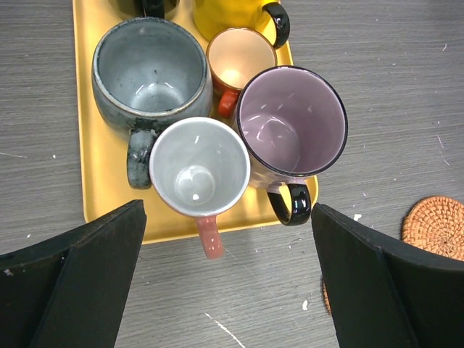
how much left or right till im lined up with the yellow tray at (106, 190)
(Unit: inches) About 4.5 inches left.
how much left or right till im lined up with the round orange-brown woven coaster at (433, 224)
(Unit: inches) About 8.9 inches right.
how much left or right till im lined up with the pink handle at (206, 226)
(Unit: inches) About 0.6 inches left.
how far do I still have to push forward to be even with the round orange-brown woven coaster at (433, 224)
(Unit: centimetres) Around 7.5 centimetres forward.
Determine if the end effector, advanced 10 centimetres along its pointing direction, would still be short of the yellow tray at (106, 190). no
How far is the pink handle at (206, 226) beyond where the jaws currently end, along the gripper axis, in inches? Estimated 0.7 inches.
